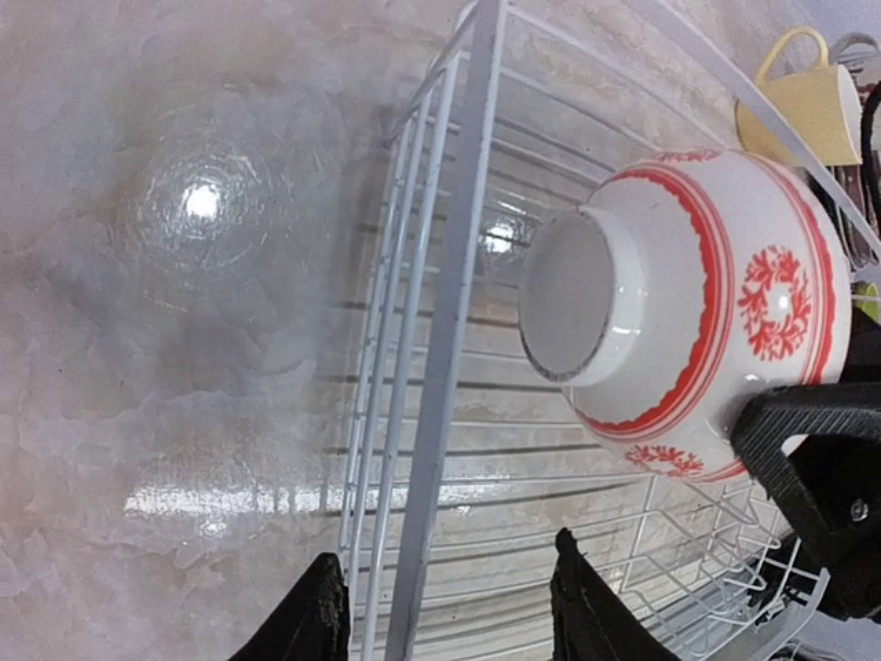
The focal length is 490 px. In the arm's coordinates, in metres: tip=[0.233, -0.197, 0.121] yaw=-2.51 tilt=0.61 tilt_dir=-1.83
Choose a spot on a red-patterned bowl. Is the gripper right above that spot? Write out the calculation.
Red-patterned bowl: pixel (690, 292)
Where the gripper would land: (313, 435)
Gap right in the picture ≈ 0.057 m
Gap up in the picture ≈ 0.057 m
Picture right, in the arm's axes = (cos(yaw), sin(yaw)) = (cos(-2.51), sin(-2.51)) = (-0.807, -0.590)
Picture up, in the arm's axes = (-sin(yaw), cos(yaw)) = (0.590, -0.807)
Move = gap right × picture right + gap up × picture up = 0.057 × (-0.807, -0.590) + 0.057 × (0.590, -0.807) = (-0.012, -0.080) m
New position = tip + move = (0.233, -0.197) + (-0.012, -0.080) = (0.221, -0.277) m
Distance to move = √((-0.012)² + (-0.080)²) = 0.081 m
Lined up (within 0.02 m)? 0.081 ≥ 0.02, so no
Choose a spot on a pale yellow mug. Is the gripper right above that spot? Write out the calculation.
Pale yellow mug: pixel (818, 99)
Where the gripper would land: (313, 435)
Gap right in the picture ≈ 0.332 m
Gap up in the picture ≈ 0.201 m
Picture right, in the arm's axes = (cos(yaw), sin(yaw)) = (cos(-2.51), sin(-2.51)) = (-0.807, -0.590)
Picture up, in the arm's axes = (-sin(yaw), cos(yaw)) = (0.590, -0.807)
Move = gap right × picture right + gap up × picture up = 0.332 × (-0.807, -0.590) + 0.201 × (0.590, -0.807) = (-0.149, -0.358) m
New position = tip + move = (0.233, -0.197) + (-0.149, -0.358) = (0.084, -0.555) m
Distance to move = √((-0.149)² + (-0.358)²) = 0.388 m
Lined up (within 0.02 m)? 0.388 ≥ 0.02, so no
